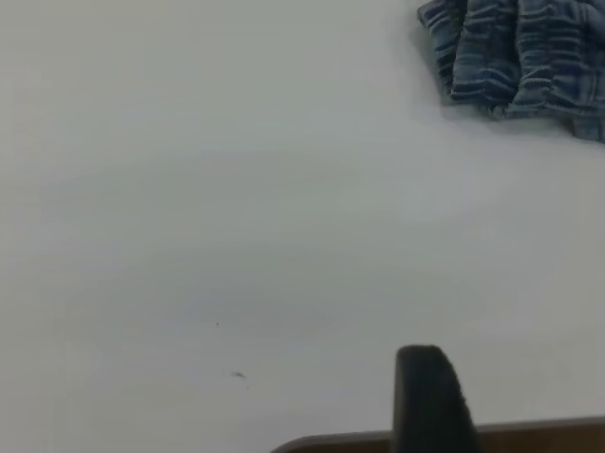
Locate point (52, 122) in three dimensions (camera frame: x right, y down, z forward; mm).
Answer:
(-158, -66, 480)

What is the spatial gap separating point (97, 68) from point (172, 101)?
0.055 meters

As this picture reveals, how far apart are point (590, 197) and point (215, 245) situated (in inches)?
9.15

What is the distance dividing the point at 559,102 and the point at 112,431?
320mm

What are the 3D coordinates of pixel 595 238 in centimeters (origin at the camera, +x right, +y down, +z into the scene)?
(17.5, 0.7, 46.1)

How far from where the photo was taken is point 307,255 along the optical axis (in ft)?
1.462

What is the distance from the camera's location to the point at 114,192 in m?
0.458

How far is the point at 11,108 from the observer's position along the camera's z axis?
1.585ft

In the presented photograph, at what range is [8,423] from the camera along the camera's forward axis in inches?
15.04

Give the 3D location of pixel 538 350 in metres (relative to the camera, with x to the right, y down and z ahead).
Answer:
(0.128, 0.068, 0.418)

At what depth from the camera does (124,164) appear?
1.537ft

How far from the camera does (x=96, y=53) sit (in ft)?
1.650

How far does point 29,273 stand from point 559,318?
298 millimetres

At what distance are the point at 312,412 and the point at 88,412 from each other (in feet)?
0.373

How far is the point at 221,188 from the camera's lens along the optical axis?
1.523ft

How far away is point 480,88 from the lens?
0.474 meters

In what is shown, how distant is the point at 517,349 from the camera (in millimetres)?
418

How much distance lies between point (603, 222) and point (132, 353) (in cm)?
28.8
